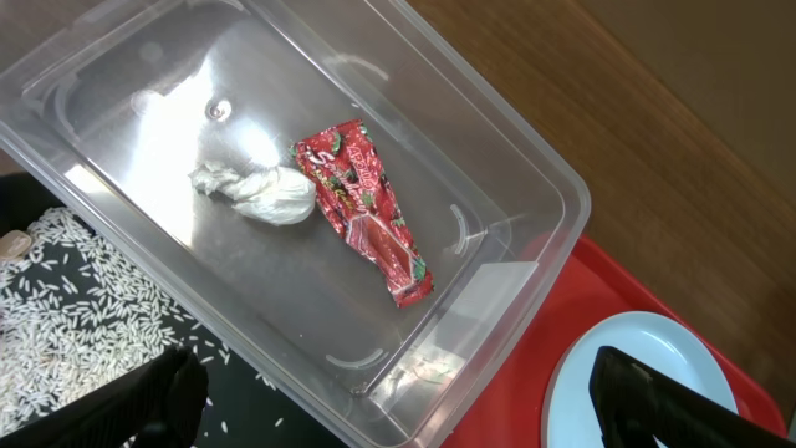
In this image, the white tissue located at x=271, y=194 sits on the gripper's left.
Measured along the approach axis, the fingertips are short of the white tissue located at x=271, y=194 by 0.157 metres.
